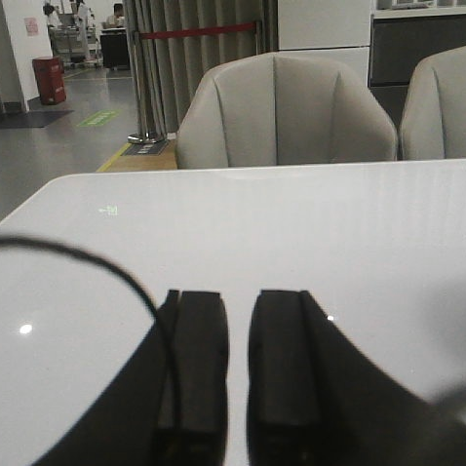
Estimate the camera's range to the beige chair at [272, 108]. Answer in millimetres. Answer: 1094
